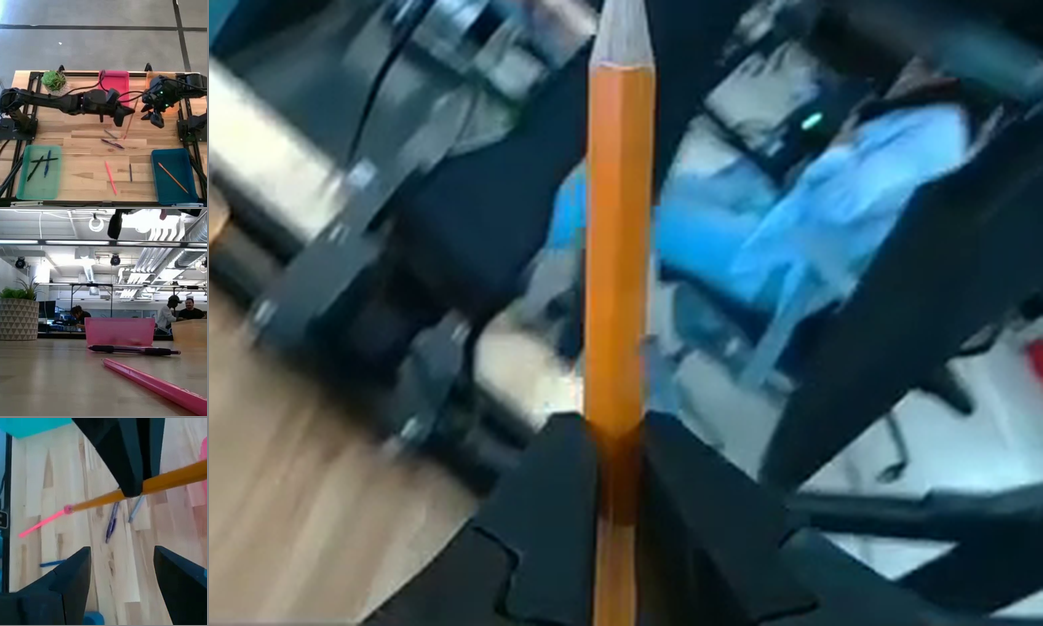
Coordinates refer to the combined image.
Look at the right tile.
distance from camera to the spot at pixel (784, 603)?
Approx. 6.4 centimeters
Along the viewing direction, how far away is the spot at pixel (895, 332)?
Approx. 16.9 centimeters
Depth to the spot at pixel (424, 381), please.
Approx. 52.7 centimeters
